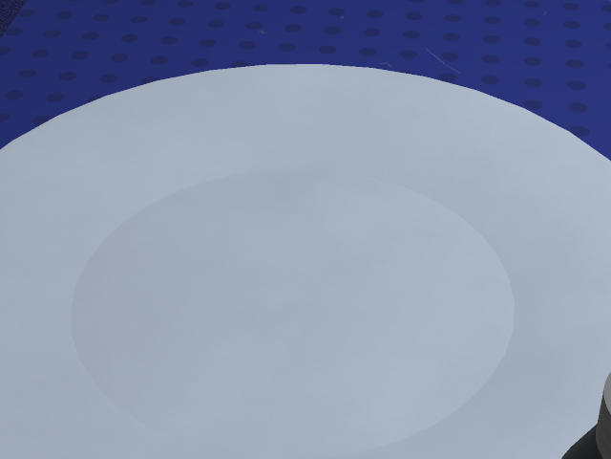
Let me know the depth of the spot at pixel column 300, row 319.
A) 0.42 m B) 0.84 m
A)
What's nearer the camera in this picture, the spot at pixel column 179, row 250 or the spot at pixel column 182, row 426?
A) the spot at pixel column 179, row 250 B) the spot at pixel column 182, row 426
B)
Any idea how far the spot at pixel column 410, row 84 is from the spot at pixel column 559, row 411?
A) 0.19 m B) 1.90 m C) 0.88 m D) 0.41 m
A)
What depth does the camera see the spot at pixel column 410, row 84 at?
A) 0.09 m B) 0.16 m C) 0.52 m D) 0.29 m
C)
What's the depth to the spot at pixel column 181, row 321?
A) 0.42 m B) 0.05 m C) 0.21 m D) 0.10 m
A)
